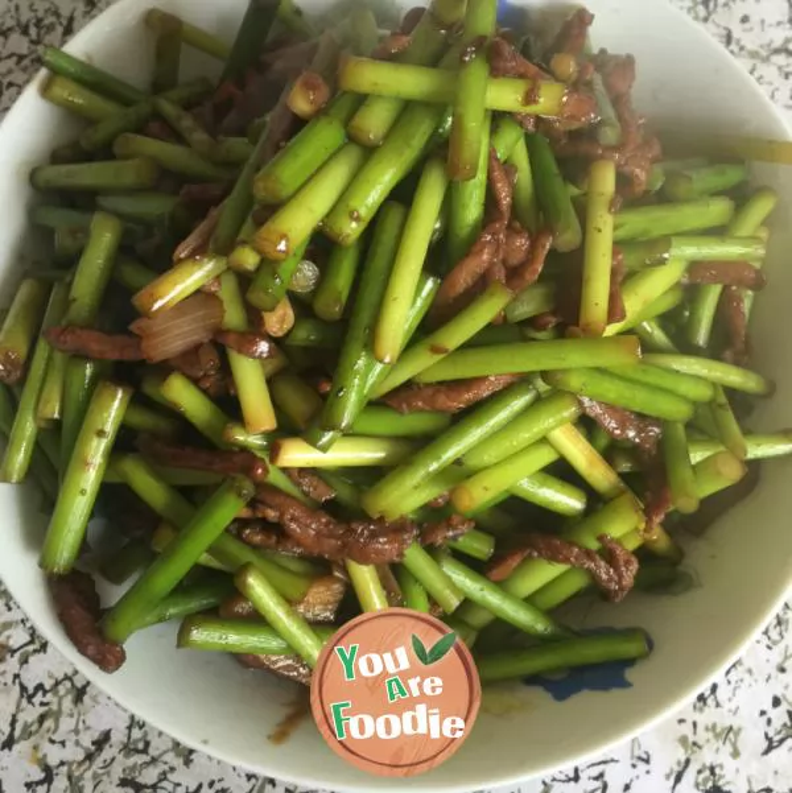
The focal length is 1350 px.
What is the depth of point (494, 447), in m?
0.331
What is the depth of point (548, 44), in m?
0.362
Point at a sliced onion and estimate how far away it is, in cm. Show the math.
Position in the image: (178, 327)
Edge pixels: (140, 345), (222, 306)
Apparent size = √((222 - 140)² + (345 - 306)²) = 91 px
True size ≈ 2.2 cm
Distance = focal length × true size / apparent size = 1350 × 2.2 / 91 = 32.6 cm
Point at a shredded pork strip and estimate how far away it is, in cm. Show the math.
Position in the image: (351, 533)
Edge pixels: (267, 517), (470, 528)
Apparent size = √((470 - 267)² + (528 - 517)²) = 203 px
True size ≈ 5.0 cm
Distance = focal length × true size / apparent size = 1350 × 5.0 / 203 = 33.3 cm
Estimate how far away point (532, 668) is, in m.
0.346
